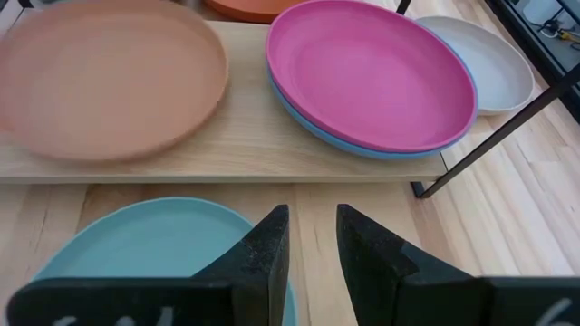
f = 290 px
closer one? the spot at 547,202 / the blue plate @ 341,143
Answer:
Looks like the blue plate @ 341,143.
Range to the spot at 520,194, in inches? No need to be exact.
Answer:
12 inches, roughly.
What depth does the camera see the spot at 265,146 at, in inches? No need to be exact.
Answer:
Approximately 10 inches.
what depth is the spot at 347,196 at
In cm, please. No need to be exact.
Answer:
Somewhere near 28 centimeters.
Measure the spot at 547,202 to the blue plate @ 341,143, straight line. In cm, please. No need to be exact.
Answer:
Just about 26 centimeters.
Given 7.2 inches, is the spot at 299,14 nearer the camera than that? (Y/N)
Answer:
N
